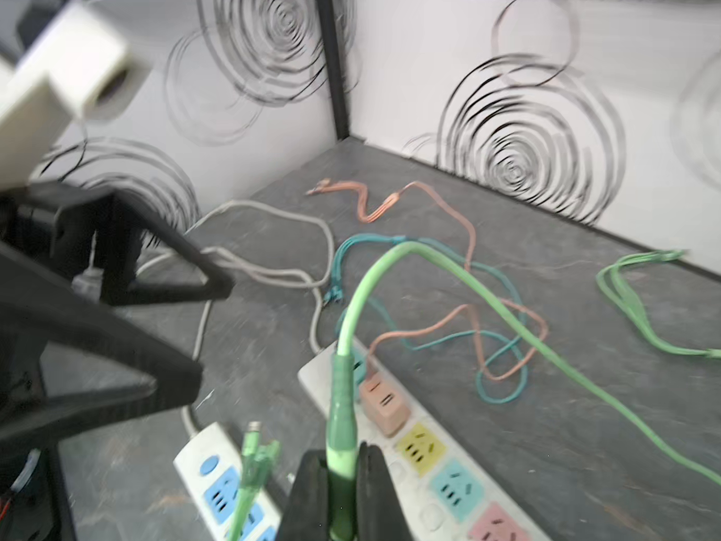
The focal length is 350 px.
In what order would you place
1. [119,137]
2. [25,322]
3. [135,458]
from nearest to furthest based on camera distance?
[25,322], [135,458], [119,137]

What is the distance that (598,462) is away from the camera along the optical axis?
1.131 feet

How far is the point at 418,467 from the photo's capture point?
0.325m

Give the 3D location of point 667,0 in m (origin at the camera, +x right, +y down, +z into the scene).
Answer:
(0.341, -0.282, 0.410)

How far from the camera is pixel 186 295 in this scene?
206mm

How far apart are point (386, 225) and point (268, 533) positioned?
43.2 cm

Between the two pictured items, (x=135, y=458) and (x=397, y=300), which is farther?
(x=397, y=300)

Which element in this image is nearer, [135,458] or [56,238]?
[56,238]

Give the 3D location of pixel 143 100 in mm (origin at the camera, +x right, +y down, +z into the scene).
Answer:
(-373, -272, 575)

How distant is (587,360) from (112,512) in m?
0.527

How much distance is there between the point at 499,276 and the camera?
50.4 cm

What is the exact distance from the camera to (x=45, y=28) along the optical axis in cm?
10.6

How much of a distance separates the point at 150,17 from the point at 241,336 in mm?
497

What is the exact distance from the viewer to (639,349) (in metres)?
0.416

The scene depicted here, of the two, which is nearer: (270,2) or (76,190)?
(76,190)

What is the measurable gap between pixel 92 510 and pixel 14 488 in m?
0.091

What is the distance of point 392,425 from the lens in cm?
32.6

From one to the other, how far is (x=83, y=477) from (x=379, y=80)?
0.796m

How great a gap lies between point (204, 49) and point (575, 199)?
678 millimetres

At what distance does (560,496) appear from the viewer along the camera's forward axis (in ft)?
1.080

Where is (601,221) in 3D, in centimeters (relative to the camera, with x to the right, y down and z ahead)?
(37.5, -7.3, 57.6)

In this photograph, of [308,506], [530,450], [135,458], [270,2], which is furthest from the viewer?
[270,2]

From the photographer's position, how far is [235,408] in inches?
16.12
